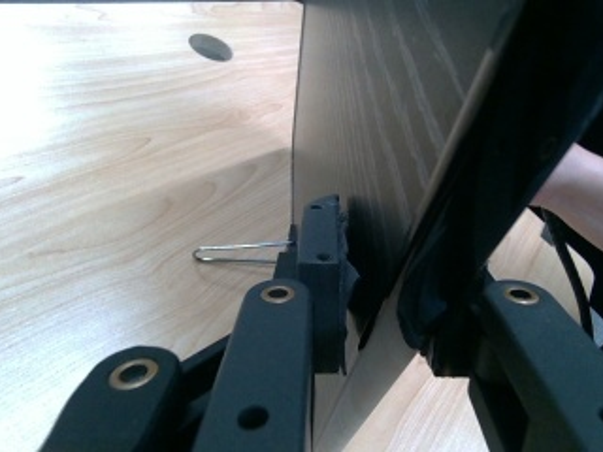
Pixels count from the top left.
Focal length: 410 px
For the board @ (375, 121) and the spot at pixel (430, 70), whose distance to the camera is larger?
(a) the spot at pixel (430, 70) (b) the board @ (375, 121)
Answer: b
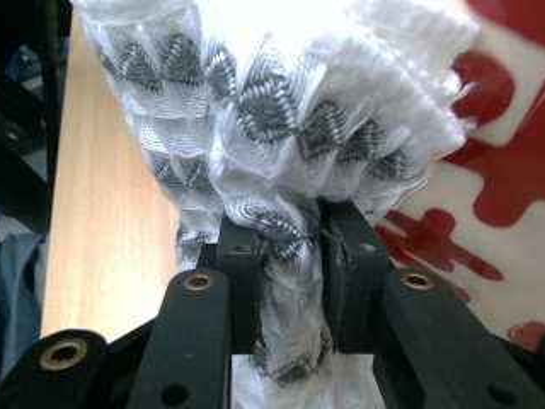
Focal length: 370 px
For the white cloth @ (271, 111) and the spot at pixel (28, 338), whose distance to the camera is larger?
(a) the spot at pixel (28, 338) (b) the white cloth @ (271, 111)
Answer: a
